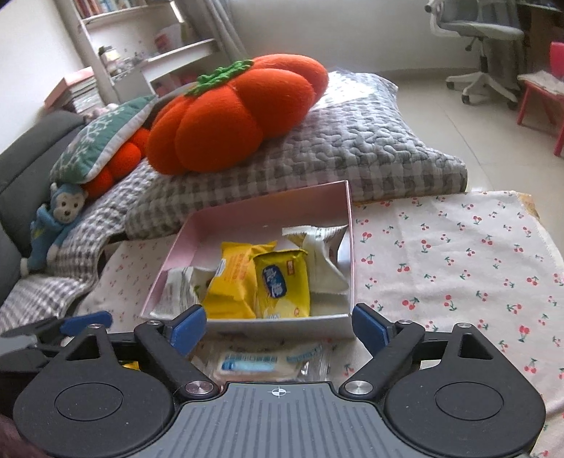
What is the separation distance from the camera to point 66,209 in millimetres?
568

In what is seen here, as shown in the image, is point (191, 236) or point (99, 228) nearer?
point (191, 236)

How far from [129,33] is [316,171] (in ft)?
6.736

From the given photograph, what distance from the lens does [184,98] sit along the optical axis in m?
0.463

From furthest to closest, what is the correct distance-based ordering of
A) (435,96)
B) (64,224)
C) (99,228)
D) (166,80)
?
(166,80)
(435,96)
(64,224)
(99,228)

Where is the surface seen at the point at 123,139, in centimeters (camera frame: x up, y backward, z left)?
(27.1, -67.0, 46.4)

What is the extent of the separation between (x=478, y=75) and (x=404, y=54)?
2.184 ft

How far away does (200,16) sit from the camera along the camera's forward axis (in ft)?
5.160

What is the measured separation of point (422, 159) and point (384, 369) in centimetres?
35.3

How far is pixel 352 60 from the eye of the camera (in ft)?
5.749

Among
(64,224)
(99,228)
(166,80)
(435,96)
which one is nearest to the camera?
(99,228)

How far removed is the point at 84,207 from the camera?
658 mm

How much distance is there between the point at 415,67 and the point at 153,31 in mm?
2103

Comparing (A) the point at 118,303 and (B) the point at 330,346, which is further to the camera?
(A) the point at 118,303

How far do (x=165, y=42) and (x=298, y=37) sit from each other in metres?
1.047

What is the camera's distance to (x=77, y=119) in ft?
2.879

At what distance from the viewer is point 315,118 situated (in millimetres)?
470

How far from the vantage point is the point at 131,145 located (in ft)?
2.351

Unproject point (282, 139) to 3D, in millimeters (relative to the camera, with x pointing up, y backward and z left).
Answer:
(152, -442, -1)

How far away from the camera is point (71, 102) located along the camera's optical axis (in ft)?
2.859

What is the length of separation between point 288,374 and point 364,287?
4.91 inches

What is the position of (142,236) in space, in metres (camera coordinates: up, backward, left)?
(-0.013, -0.513, 0.291)

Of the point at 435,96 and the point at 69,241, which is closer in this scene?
the point at 69,241
